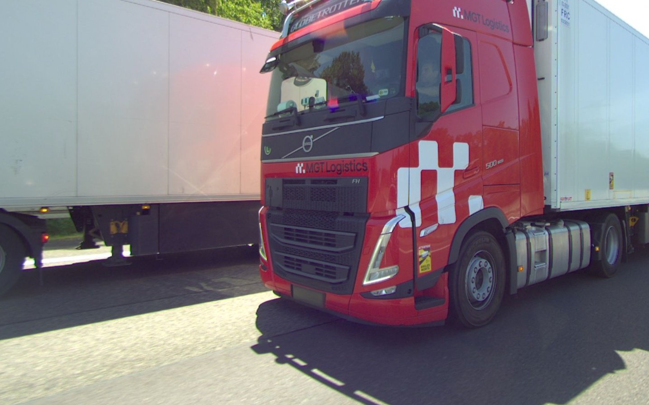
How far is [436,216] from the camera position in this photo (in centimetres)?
420

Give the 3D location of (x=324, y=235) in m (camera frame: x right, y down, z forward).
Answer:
(0.01, 0.37, 5.24)

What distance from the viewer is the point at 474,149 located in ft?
14.8

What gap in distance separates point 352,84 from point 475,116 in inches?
96.6

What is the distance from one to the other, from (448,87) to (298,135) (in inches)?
77.7

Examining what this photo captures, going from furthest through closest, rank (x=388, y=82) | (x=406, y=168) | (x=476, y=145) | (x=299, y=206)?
(x=388, y=82), (x=299, y=206), (x=476, y=145), (x=406, y=168)

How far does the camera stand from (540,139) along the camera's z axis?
213 inches

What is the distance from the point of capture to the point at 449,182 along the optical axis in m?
4.30

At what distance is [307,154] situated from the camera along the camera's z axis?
215 inches

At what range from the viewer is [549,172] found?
18.0 feet

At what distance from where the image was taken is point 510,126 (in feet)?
16.1

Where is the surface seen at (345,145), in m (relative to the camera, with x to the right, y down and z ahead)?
(0.24, -0.60, 4.90)

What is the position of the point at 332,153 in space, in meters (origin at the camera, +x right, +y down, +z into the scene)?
(0.10, -0.54, 5.07)

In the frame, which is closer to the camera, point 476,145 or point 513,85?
point 476,145

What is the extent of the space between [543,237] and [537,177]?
0.73 metres

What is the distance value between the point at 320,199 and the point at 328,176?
0.92 feet

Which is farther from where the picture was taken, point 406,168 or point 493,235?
point 493,235

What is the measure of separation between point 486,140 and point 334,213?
5.87 ft

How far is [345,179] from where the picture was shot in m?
5.02

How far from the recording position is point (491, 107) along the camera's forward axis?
4.67 m

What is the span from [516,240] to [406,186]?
6.28ft

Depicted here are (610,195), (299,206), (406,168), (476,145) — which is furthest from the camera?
(610,195)

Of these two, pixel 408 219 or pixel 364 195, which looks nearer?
pixel 408 219
